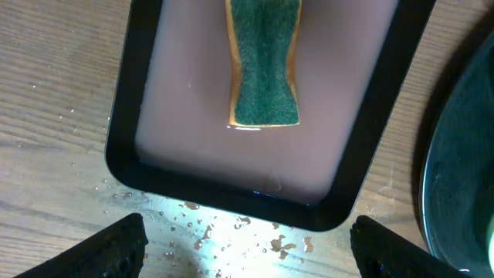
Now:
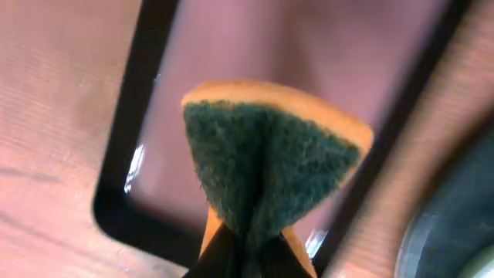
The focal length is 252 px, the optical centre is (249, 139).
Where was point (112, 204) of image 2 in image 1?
[122, 158]
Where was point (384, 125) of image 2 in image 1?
[382, 47]
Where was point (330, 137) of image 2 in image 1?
moved
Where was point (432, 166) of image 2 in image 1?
[427, 84]
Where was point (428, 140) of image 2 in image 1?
[421, 60]
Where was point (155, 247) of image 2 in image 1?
[176, 194]
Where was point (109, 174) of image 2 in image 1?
[119, 121]
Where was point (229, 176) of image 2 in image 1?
moved
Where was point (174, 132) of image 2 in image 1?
[181, 76]
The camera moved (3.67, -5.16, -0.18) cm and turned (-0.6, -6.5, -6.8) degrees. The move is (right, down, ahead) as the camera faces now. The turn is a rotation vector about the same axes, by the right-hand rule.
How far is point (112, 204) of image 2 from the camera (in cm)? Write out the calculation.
Same point in image 1: (122, 158)
Lens distortion: small
Corrected for the turn = (122, 158) rotated by (0.6, 6.5, 6.8) degrees = (155, 142)
Disparity in y = 142 - 204 = -62 px
Pixels from centre = 142 - 139 = 3 px
Depth = (focal length * move down - pixels from centre * move ahead) / disparity = (252 * (-5.16) - 3 * (-0.18)) / (-62) = (-1300.32 - (-0.54)) / (-62) = -1299.78 / (-62) = 21.0 cm
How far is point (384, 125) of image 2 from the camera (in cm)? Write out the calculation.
Same point in image 1: (382, 47)
Lens distortion: small
Corrected for the turn = (382, 47) rotated by (0.6, 6.5, 6.8) degrees = (433, 57)
Disparity in y = 57 - 125 = -68 px
Pixels from centre = 57 - 139 = -82 px
Depth = (focal length * move down - pixels from centre * move ahead) / disparity = (252 * (-5.16) - (-82) * (-0.18)) / (-68) = (-1300.32 - 14.76) / (-68) = -1315.08 / (-68) = 19.3 cm
